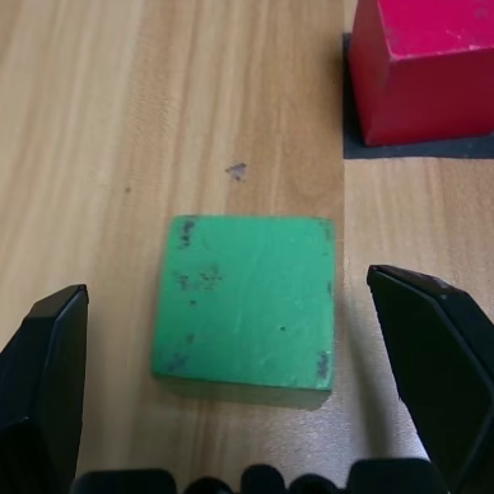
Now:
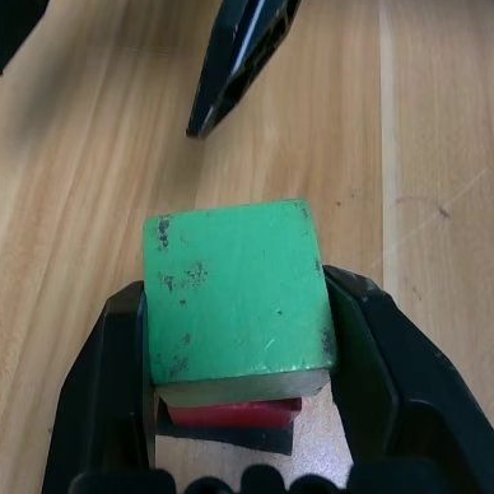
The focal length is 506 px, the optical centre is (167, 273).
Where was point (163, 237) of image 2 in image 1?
moved
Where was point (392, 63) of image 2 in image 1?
out of view
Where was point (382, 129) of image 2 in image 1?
out of view
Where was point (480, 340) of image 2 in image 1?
out of view
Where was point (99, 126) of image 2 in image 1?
out of view
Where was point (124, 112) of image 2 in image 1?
out of view
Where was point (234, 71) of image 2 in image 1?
out of view
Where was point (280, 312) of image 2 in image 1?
moved
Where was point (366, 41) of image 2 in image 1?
out of view
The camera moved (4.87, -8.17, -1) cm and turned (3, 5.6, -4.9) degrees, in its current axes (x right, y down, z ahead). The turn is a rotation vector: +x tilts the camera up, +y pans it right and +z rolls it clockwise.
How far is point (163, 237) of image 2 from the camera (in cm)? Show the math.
In image 1: it moved, so can't triangulate
Estimated depth ≈ 12.3 cm
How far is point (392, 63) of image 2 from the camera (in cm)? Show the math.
In image 1: out of view, so can't triangulate
Estimated depth ≈ 25.1 cm
